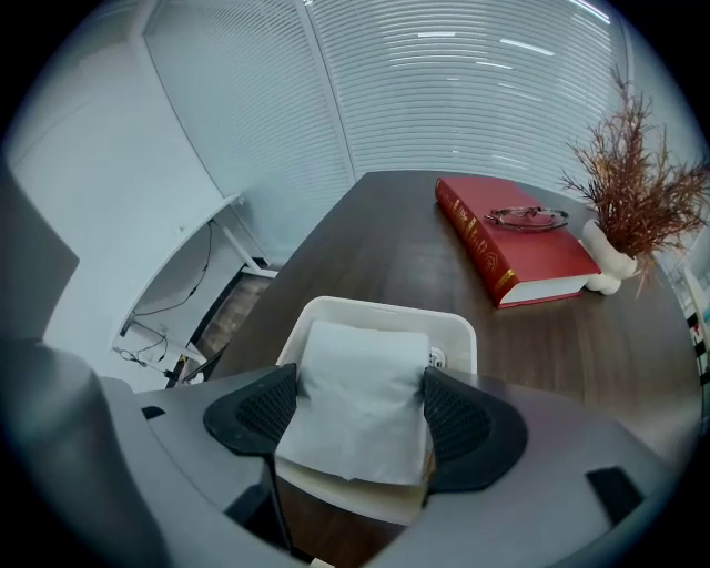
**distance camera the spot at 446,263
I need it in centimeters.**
21.7cm

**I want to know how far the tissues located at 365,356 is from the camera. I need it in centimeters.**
9.2cm

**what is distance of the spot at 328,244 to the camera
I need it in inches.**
11.7in

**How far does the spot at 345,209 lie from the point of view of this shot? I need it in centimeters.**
37.5cm

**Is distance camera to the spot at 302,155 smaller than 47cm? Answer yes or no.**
No

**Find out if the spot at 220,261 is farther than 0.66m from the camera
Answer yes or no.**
Yes

